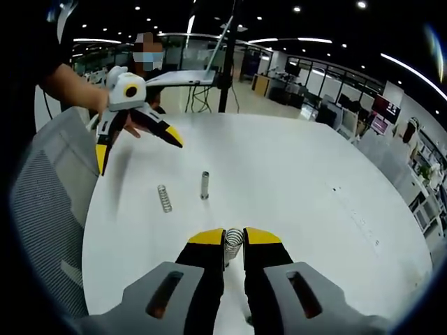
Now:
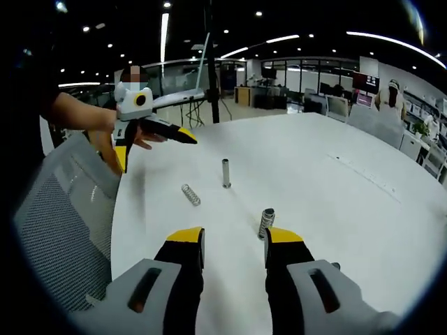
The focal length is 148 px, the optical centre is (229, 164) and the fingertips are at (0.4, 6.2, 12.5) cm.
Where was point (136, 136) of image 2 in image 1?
[126, 123]
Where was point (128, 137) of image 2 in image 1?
[112, 133]
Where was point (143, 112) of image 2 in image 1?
[134, 102]
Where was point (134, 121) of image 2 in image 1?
[123, 111]
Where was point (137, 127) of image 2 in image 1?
[128, 115]
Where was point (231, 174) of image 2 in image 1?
[211, 185]
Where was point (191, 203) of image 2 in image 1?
[162, 207]
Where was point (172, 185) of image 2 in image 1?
[151, 181]
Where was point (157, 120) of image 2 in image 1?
[147, 113]
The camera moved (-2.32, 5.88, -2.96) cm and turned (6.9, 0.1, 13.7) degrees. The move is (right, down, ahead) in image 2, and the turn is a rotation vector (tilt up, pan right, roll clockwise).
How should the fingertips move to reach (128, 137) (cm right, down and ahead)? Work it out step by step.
Match in image 1: (112, 133)
Lens distortion: too large to triangulate
Depth ≈ 20.2 cm
Right of the camera ≈ -16.7 cm
Down from the camera ≈ -4.5 cm
Offset = (right, down, depth) - fingertips = (-16.7, -4.5, 20.2) - (0.4, 6.2, 12.5) = (-17.1, -10.7, 7.7) cm
Is that point where the fingertips would close? no
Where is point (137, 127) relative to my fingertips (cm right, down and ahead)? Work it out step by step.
Match in image 1: (128, 115)
Lens distortion: too large to triangulate
Depth ≈ 23.3 cm
Right of the camera ≈ -17.2 cm
Down from the camera ≈ -7.0 cm
Offset = (right, down, depth) - fingertips = (-17.2, -7.0, 23.3) - (0.4, 6.2, 12.5) = (-17.6, -13.2, 10.8) cm
Is that point where the fingertips would close? no
